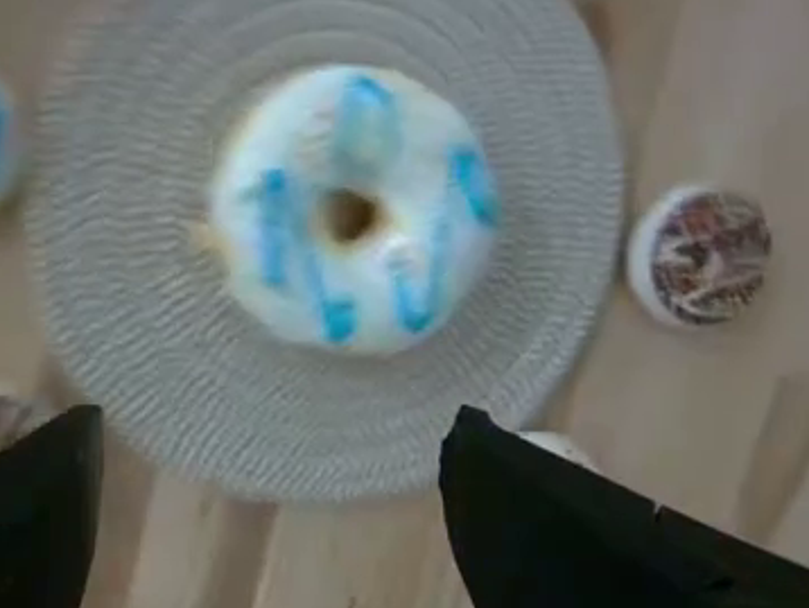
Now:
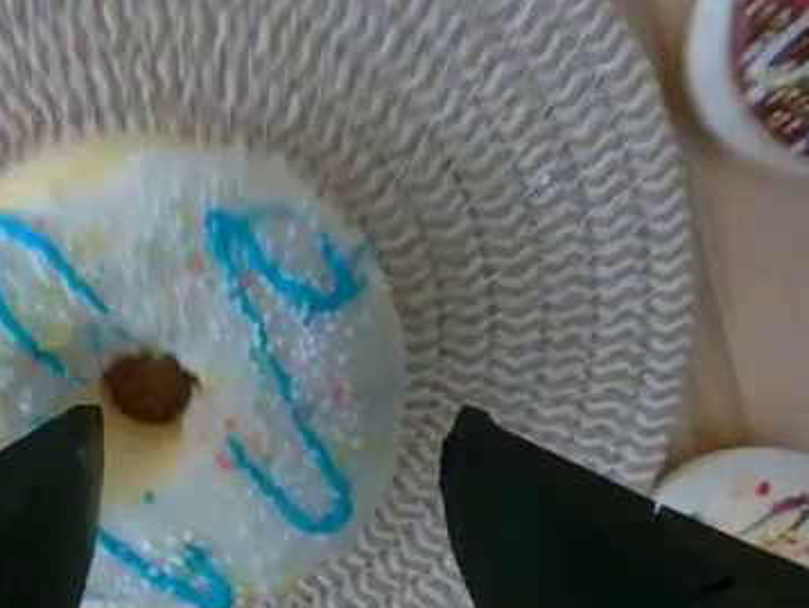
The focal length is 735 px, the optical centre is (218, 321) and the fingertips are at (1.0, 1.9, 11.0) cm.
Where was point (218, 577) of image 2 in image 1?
[348, 322]
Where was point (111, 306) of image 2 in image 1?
[397, 154]
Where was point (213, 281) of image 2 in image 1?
[442, 174]
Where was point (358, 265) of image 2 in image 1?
[494, 212]
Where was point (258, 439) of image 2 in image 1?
[410, 263]
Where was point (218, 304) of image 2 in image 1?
[437, 185]
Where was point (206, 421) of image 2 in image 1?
[393, 239]
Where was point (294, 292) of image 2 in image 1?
[471, 202]
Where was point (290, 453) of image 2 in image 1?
[420, 278]
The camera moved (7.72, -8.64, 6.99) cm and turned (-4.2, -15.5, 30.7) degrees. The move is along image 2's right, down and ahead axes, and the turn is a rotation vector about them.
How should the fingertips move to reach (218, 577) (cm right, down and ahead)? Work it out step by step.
In image 1: (348, 322)
Lens distortion: small
Corrected for the turn = (348, 322) rotated by (4.2, 15.5, -30.7) degrees = (525, 140)
Shift in y = 140 - 577 = -437 px
Pixels from centre = 140 - 321 = -181 px
Depth = (focal length * move down - pixels from centre * move ahead) / shift = (735 * (-8.64) - (-181) * 6.99) / (-437) = (-6350.4 - (-1265.19)) / (-437) = -5085.21 / (-437) = 11.6 cm
Right of the camera = (x - centre x) * depth / focal length = (218 - 218) * 11.6 / 735 = 0.0 cm
Down from the camera = (y - centre y) * depth / focal length = (577 - 321) * 11.6 / 735 = 4.0 cm
From the fingertips = (right, down, depth) - fingertips = (0.0, 4.0, 11.6) - (1.0, 1.9, 11.0) = (-1.0, 2.1, 0.6) cm
Between the fingers? no
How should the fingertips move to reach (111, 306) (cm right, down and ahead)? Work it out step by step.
In image 1: (397, 154)
Lens distortion: small
Corrected for the turn = (397, 154) rotated by (4.2, 15.5, -30.7) degrees = (480, -52)
Shift in x = 480 - 111 = 369 px
Pixels from centre = 480 - 218 = 262 px
Depth = (focal length * move right - pixels from centre * move ahead) / shift = (735 * 7.72 - 262 * 6.99) / 369 = (5674.2 - 1831.38) / 369 = 3842.82 / 369 = 10.4 cm
Right of the camera = (x - centre x) * depth / focal length = (111 - 218) * 10.4 / 735 = -1.5 cm
Down from the camera = (y - centre y) * depth / focal length = (306 - 321) * 10.4 / 735 = -0.2 cm
From the fingertips = (right, down, depth) - fingertips = (-1.5, -0.2, 10.4) - (1.0, 1.9, 11.0) = (-2.5, -2.1, -0.6) cm
Between the fingers? no
